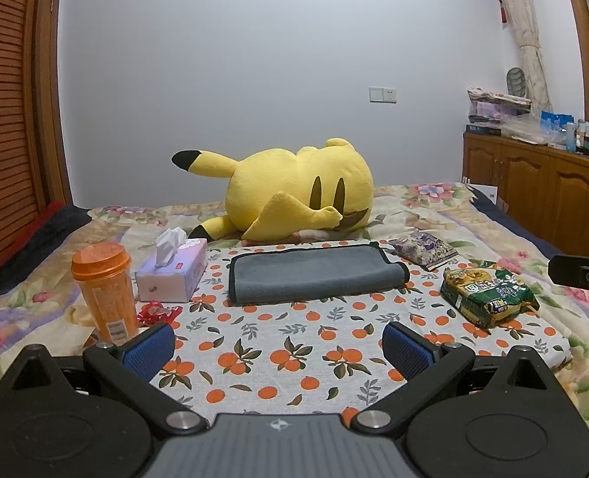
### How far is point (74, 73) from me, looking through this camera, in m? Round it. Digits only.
1.48

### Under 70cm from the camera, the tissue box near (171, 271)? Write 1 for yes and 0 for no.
1

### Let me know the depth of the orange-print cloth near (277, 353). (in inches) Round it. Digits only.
15

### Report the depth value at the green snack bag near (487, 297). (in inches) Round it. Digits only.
17

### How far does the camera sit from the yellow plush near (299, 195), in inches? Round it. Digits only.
31

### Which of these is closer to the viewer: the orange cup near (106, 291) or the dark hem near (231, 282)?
orange cup

